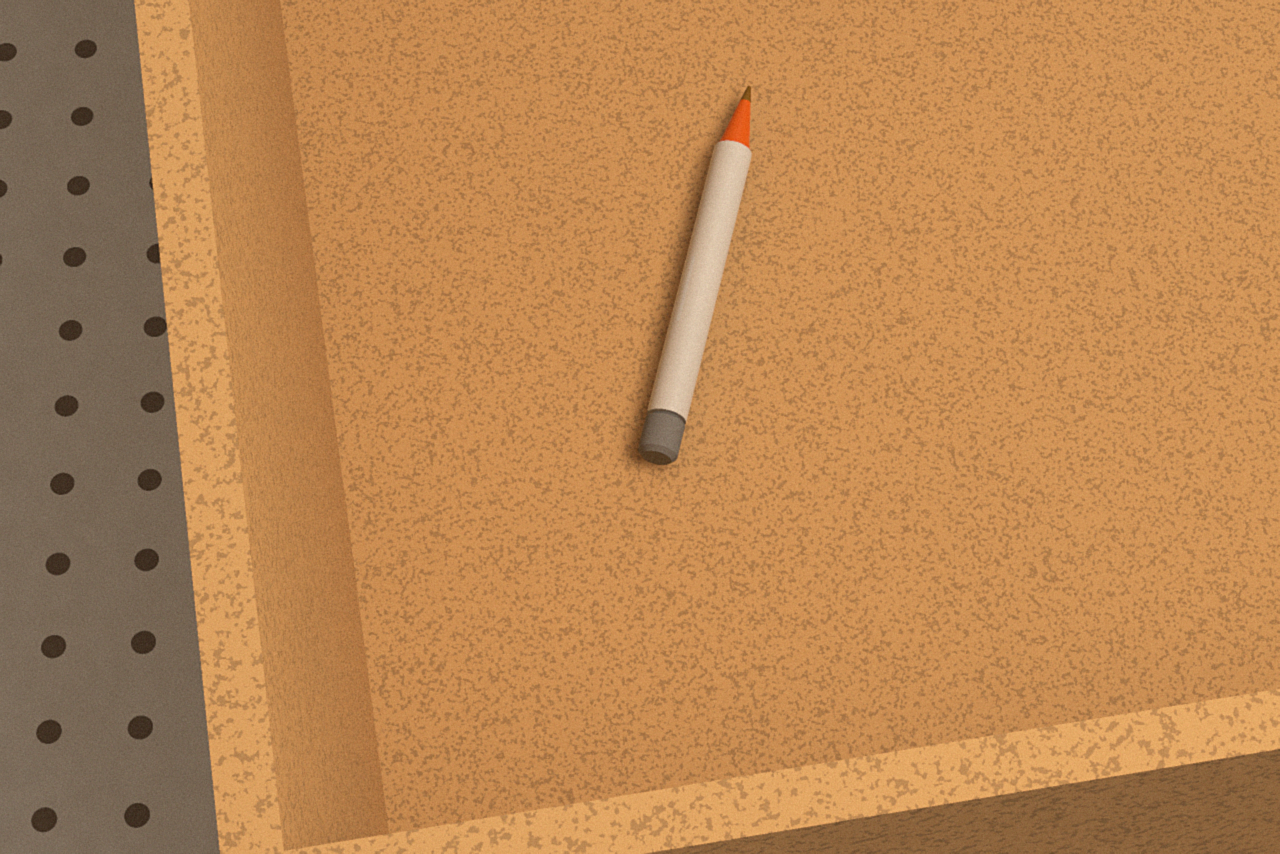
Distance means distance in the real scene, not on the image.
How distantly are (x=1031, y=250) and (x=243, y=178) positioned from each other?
230 millimetres

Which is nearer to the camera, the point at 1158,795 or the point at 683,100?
the point at 1158,795

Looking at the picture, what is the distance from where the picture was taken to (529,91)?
0.544 meters

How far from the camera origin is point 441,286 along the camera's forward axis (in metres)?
0.523

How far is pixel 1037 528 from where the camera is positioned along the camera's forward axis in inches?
19.66

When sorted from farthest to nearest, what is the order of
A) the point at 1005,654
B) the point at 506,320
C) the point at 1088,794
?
the point at 506,320 > the point at 1005,654 > the point at 1088,794

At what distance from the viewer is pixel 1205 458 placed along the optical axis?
506mm

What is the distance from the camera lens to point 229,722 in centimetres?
25.3

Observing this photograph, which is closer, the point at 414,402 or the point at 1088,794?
the point at 1088,794

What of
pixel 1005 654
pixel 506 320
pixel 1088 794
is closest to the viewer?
pixel 1088 794

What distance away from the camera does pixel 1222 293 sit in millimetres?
522

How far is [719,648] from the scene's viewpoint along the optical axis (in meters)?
0.488

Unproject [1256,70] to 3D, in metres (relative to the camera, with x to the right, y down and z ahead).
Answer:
(0.132, -0.077, 0.546)

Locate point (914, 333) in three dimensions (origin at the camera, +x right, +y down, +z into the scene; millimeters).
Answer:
(56, -19, 518)

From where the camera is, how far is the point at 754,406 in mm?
511

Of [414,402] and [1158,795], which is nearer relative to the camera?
[1158,795]

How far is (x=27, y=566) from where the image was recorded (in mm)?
499

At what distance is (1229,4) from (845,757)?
194 millimetres

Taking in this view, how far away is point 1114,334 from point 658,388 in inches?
3.73

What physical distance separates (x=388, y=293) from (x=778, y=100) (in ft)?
0.308

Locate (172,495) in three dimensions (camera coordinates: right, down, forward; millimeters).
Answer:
(-93, 14, 505)

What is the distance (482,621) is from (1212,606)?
14.1 centimetres

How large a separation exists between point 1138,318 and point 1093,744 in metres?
0.279
